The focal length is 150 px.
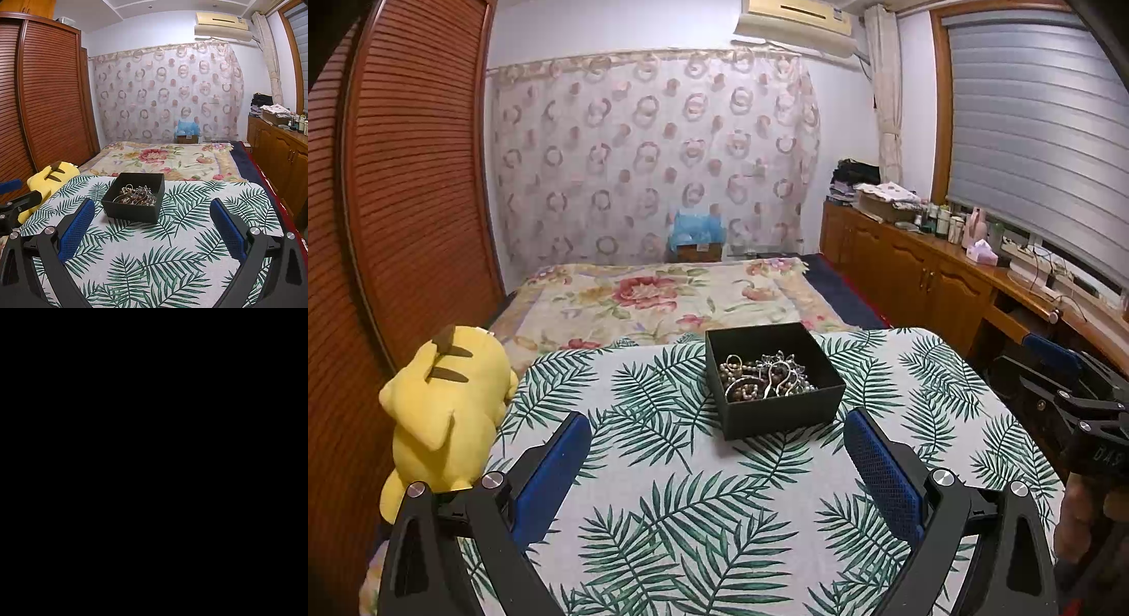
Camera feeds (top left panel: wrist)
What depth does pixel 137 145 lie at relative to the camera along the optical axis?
1.59 m

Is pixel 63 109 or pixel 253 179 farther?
pixel 63 109

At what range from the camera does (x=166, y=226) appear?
29.1cm

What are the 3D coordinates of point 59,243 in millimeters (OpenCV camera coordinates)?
(-53, 49, 57)

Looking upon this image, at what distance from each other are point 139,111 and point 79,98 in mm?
1090

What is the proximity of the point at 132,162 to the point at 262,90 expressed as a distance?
218.6 centimetres

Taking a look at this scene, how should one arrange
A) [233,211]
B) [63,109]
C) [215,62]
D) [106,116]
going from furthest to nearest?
[106,116] > [215,62] > [63,109] > [233,211]

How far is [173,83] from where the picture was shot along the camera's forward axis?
1956 mm

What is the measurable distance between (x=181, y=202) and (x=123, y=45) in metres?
2.42

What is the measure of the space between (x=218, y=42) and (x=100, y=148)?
2657mm

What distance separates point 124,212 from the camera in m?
0.30

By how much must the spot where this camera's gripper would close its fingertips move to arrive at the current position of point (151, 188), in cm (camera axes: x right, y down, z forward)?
(-0.7, 5.4, 27.6)

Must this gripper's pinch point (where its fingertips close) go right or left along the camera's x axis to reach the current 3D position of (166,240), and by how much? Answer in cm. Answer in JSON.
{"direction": "right", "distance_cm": 2.5}

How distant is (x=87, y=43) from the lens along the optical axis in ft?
6.00

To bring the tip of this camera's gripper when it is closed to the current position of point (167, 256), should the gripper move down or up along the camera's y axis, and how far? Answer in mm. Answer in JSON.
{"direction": "down", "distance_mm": 148}

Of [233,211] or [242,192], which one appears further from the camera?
[242,192]

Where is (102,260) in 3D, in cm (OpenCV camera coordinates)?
(-10.1, 20.6, 21.6)

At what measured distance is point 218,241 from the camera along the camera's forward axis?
233 mm

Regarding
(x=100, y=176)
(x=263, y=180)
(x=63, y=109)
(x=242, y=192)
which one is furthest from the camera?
(x=63, y=109)

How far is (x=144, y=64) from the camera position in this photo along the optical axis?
1.90 meters

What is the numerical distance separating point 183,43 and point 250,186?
2.16 metres

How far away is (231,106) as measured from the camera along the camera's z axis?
1.87 m

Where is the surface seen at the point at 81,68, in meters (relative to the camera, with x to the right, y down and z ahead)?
(-0.734, -0.893, 1.186)

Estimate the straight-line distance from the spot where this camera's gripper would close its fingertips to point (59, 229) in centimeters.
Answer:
8.4

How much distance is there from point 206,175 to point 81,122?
4.007ft

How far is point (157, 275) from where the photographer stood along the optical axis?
0.19 meters
